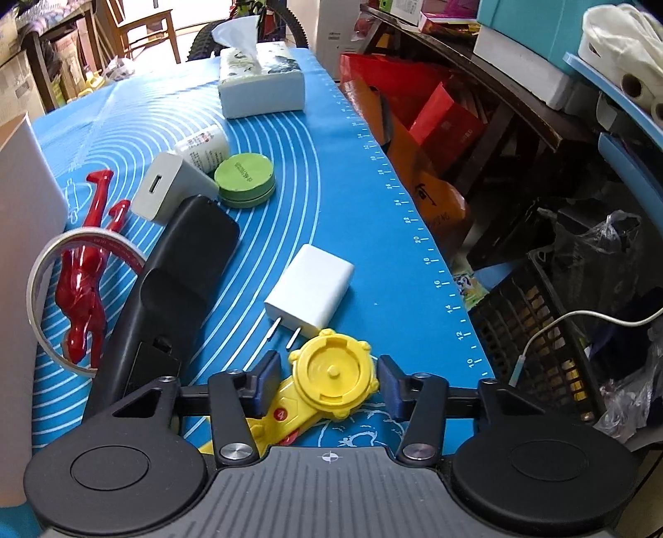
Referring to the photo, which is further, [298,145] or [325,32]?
[325,32]

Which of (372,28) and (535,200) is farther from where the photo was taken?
(372,28)

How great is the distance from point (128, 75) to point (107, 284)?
174.9 centimetres

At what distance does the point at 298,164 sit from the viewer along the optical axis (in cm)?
26.0

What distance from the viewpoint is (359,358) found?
5.43 inches

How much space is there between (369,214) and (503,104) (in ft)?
1.691

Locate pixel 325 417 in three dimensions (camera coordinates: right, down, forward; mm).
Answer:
(-3, 64, 148)

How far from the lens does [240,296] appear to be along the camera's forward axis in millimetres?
195

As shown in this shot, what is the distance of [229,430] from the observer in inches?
2.59

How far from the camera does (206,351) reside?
0.574 feet

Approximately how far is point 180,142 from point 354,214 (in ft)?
0.527

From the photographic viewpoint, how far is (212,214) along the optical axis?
188mm

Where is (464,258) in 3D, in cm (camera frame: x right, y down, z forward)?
(37.3, -9.0, 80.5)

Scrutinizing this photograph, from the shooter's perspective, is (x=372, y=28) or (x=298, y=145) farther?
(x=372, y=28)

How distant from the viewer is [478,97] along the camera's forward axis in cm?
68.8

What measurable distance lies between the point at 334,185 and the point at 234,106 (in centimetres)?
15.5

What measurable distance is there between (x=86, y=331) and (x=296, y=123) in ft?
0.904

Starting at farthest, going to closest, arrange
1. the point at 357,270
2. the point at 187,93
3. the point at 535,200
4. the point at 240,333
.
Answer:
1. the point at 535,200
2. the point at 187,93
3. the point at 357,270
4. the point at 240,333

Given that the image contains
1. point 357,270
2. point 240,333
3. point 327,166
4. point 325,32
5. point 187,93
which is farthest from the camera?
point 325,32

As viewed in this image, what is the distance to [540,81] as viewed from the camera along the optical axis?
402 millimetres

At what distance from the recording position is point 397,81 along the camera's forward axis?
786 mm

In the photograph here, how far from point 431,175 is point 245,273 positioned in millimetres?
632

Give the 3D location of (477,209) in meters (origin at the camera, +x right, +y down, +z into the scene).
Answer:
(0.374, -0.209, 0.711)
